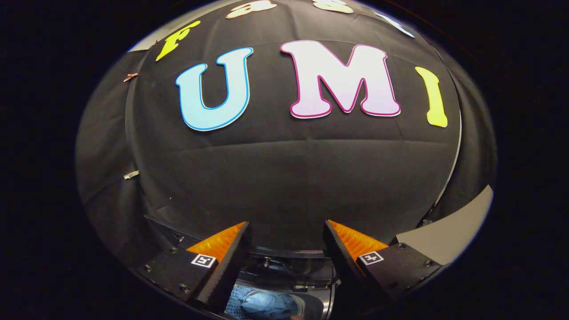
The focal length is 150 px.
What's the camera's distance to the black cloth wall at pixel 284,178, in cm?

44.8

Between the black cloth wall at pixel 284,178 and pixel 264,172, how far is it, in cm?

6.5

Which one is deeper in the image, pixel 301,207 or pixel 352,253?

pixel 301,207

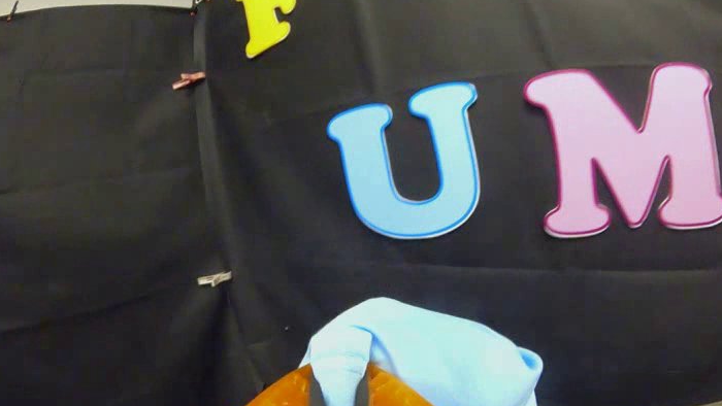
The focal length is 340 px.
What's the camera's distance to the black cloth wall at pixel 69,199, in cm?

63.9

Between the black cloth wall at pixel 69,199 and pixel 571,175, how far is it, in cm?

112.2

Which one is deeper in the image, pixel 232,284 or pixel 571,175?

pixel 232,284

